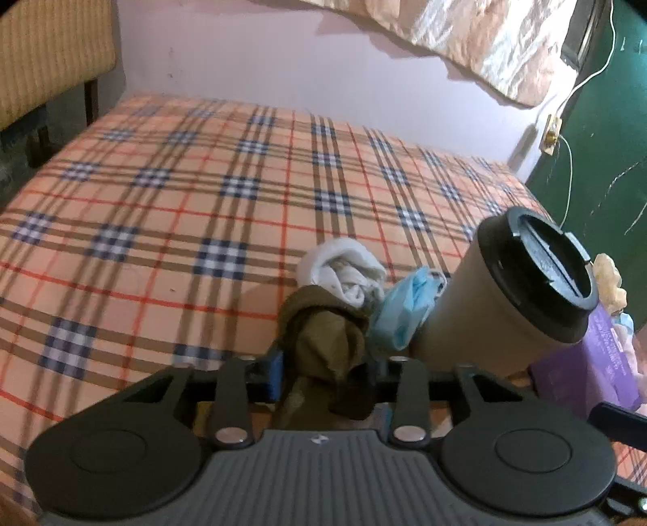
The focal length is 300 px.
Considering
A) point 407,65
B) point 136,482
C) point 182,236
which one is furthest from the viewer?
point 407,65

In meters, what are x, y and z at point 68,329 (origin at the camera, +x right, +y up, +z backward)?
(-0.174, -0.036, -0.149)

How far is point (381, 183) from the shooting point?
0.372 meters

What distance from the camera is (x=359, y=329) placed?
14.5 cm

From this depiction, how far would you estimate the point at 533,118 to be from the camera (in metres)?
0.844

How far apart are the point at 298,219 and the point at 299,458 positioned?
9.71 inches

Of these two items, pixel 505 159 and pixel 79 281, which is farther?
pixel 505 159

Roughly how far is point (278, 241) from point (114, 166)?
0.716 feet

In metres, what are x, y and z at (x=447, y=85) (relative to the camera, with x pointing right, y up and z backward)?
(0.420, 0.641, -0.801)

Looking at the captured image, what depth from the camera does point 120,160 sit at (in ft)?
0.897

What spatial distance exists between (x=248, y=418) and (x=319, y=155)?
1.220 ft

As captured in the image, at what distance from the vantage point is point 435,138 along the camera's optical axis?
953mm

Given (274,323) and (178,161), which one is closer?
(274,323)

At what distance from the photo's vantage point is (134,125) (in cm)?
33.3

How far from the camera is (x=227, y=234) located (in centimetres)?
24.6

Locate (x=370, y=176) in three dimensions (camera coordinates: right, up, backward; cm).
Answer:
(6.2, 13.0, -37.7)

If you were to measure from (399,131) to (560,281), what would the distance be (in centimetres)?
98.3

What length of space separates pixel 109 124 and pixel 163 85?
64.6 centimetres

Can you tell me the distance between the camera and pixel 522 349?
0.407ft

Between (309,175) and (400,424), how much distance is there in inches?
12.50

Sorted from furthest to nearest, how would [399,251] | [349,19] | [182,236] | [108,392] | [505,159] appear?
[505,159], [349,19], [399,251], [182,236], [108,392]

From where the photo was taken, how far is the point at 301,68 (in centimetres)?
77.7

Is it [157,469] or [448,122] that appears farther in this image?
[448,122]
